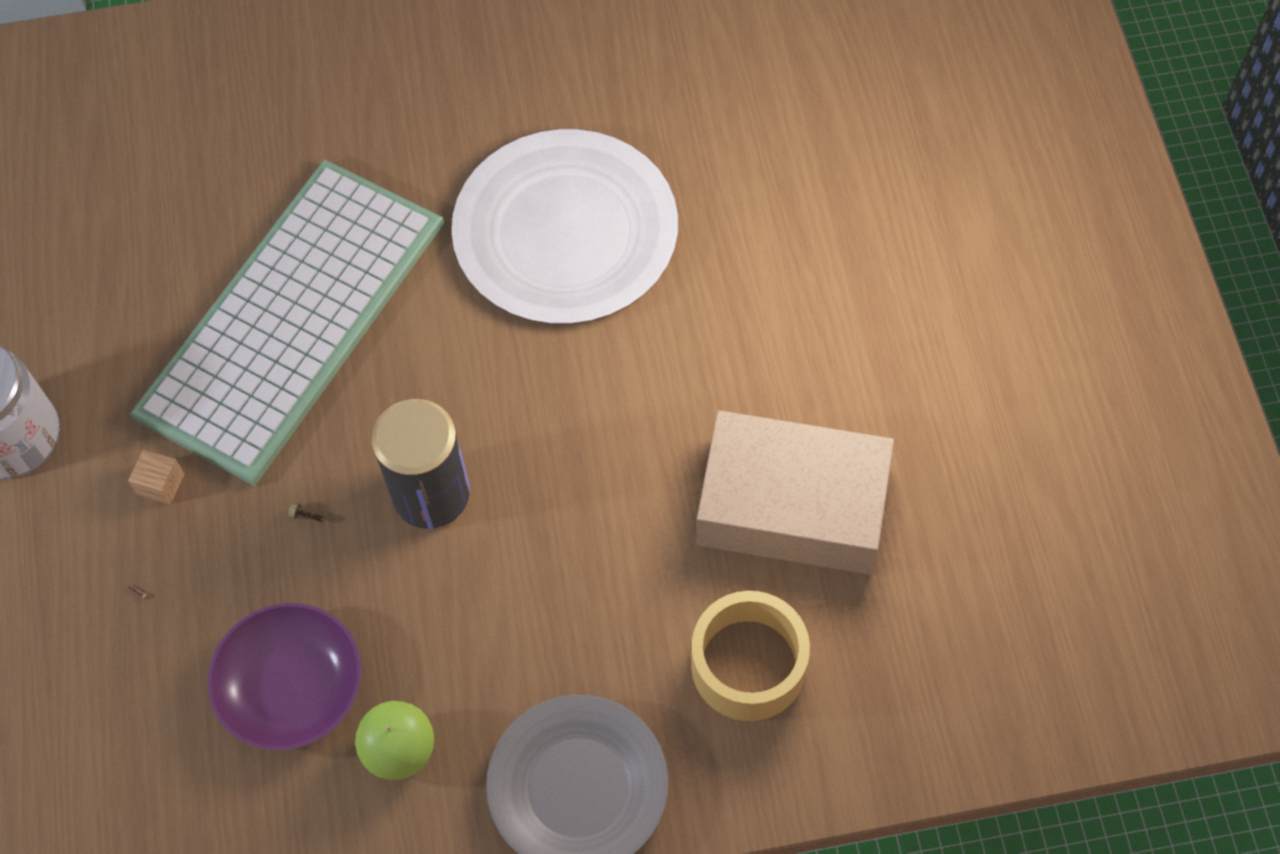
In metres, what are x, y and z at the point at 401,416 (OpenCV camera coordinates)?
(-0.190, -0.008, 1.454)

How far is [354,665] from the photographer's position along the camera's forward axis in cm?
147.2

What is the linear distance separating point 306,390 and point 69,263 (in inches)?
10.57

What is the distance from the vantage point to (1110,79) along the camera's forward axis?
5.672 feet

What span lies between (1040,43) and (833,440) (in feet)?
1.637

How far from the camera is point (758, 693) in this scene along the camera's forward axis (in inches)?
56.20

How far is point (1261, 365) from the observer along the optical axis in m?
2.476

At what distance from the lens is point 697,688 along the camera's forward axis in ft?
4.846

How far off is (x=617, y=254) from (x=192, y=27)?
0.490 m

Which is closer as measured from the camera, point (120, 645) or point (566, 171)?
point (120, 645)

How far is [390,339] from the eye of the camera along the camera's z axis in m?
1.623

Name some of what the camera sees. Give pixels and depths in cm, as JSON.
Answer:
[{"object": "keyboard", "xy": [287, 321], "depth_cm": 161.7}, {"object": "box", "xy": [794, 492], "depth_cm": 149.1}]

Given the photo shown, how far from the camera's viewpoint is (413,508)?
1.501m

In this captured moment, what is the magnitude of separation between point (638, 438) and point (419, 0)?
520mm

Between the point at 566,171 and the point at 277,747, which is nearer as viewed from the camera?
the point at 277,747

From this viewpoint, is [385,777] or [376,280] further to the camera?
[376,280]

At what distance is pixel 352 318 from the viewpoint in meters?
1.614

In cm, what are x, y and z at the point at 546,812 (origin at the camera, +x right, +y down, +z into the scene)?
(-7.3, 30.2, 143.5)
